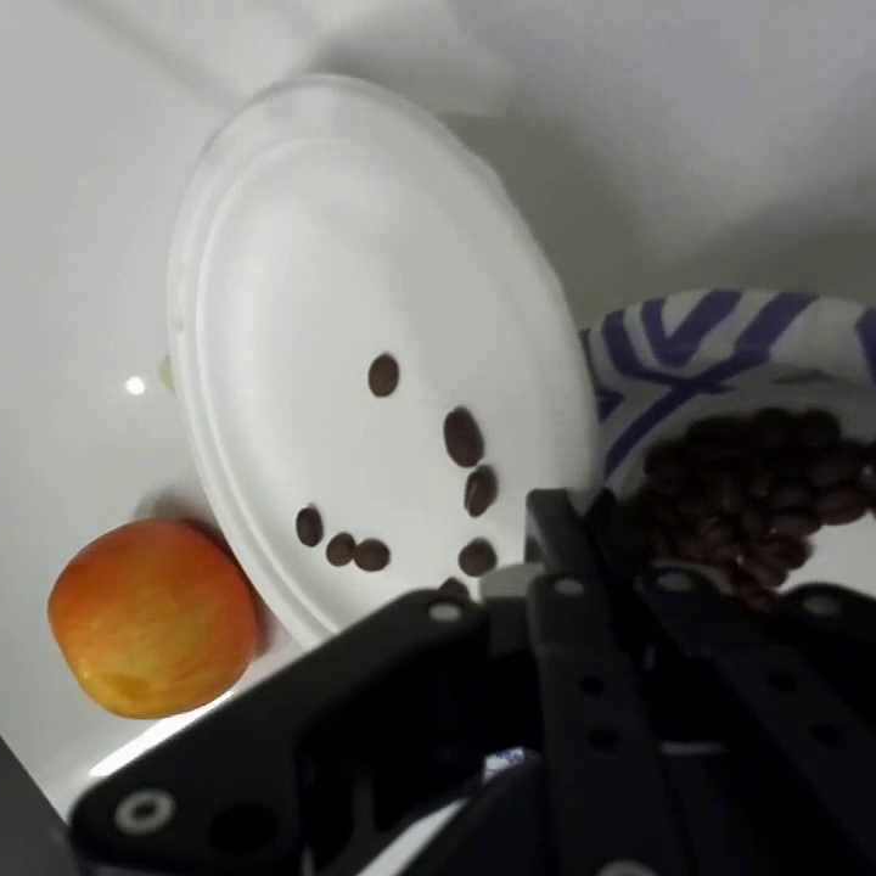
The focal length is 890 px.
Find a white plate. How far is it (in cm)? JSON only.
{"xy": [352, 251], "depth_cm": 20.1}
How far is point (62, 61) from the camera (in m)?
0.271
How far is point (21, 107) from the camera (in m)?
0.293
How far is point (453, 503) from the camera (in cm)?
21.0
